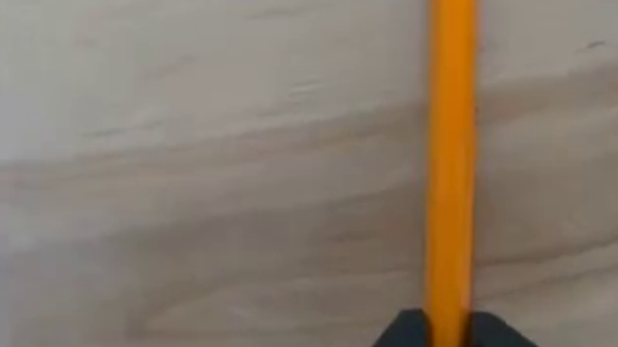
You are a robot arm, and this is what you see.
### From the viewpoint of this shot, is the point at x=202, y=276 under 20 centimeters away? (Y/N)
Y

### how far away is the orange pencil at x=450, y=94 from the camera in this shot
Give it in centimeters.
From the lens, the orange pencil at x=450, y=94 is about 10.3 centimeters away.

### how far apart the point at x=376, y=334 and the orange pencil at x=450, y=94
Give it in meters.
The real-world distance between the point at x=376, y=334 and the orange pencil at x=450, y=94 is approximately 0.043 meters.

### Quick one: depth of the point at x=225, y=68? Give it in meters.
The distance between the lens and the point at x=225, y=68 is 0.111 meters.

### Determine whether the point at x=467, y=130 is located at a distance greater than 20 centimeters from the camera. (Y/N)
N

